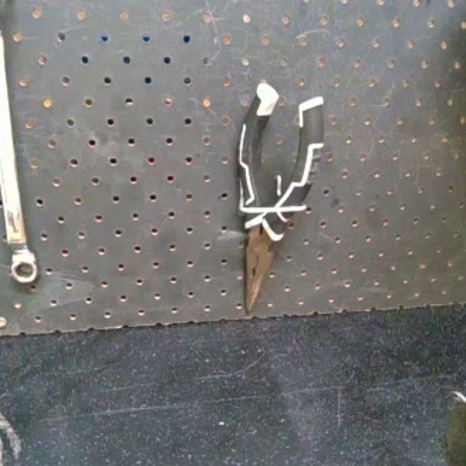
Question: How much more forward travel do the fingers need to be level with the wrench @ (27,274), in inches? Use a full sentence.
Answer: Depth-wise, along the approach, the wrench @ (27,274) lies in front of the fingers by 8 in.

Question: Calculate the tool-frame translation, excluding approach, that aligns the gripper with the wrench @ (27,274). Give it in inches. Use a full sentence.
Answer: The gripper should go 6 in to the left and 3 in down.

